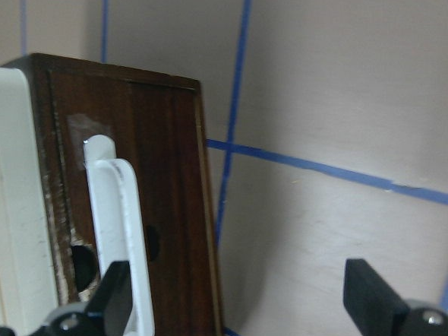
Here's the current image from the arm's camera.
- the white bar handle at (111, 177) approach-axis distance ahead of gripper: 14 centimeters
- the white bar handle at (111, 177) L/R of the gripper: left
